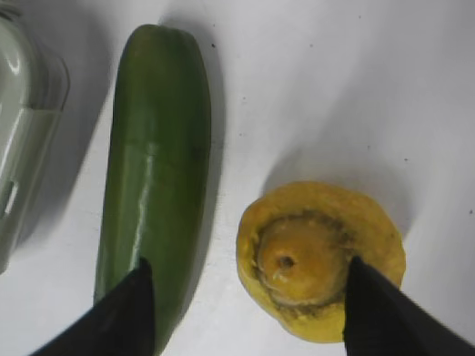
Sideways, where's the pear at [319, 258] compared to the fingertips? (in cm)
2.3 cm right
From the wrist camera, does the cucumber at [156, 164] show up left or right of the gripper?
left
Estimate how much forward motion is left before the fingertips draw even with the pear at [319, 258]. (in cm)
2.2 cm
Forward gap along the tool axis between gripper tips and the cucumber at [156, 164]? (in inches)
3.3 in
